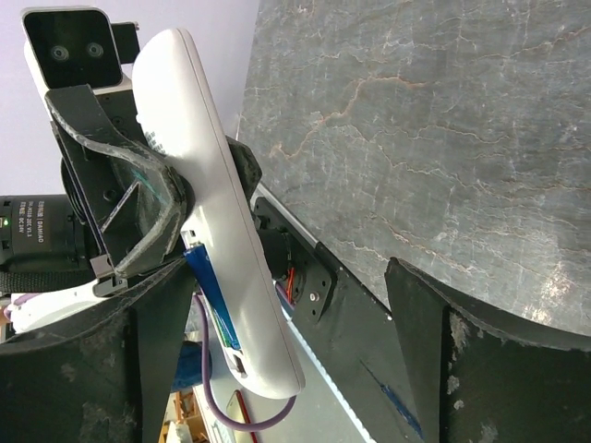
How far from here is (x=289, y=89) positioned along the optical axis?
455mm

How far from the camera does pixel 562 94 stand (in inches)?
7.89

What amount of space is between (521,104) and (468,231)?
0.09m

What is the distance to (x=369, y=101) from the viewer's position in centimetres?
33.3

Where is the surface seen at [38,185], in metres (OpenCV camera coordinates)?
(-0.411, -0.058, 0.574)

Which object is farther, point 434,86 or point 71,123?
point 434,86

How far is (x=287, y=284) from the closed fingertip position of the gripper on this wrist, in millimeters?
295

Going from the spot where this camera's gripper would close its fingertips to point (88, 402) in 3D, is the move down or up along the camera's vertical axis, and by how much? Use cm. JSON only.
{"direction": "down", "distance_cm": 1.9}

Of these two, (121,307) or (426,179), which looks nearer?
(121,307)

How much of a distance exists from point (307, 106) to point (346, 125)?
0.08 m

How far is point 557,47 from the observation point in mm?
202

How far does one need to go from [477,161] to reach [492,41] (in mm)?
77

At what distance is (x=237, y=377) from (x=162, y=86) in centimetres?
11.5

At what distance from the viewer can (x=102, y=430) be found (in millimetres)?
78

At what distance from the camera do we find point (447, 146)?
0.867ft

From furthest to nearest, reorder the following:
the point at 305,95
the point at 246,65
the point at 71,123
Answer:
the point at 246,65
the point at 305,95
the point at 71,123

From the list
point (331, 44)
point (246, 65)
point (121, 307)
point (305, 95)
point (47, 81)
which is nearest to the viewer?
point (121, 307)

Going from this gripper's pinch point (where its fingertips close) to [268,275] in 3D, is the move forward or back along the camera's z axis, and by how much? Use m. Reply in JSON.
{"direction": "back", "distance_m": 0.018}

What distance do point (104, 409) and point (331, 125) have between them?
0.34 meters

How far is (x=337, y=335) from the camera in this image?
1.235 feet

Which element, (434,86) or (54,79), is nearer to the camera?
(54,79)

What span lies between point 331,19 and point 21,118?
18.26 inches

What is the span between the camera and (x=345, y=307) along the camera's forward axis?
14.37 inches

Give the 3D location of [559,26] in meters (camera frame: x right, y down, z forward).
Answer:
(0.149, -0.110, 0.201)

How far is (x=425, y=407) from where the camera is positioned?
10.9 cm

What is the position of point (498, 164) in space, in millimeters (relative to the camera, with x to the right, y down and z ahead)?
(132, -37, 232)

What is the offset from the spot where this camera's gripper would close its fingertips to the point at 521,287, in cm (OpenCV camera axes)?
(14.3, 2.2, 7.2)
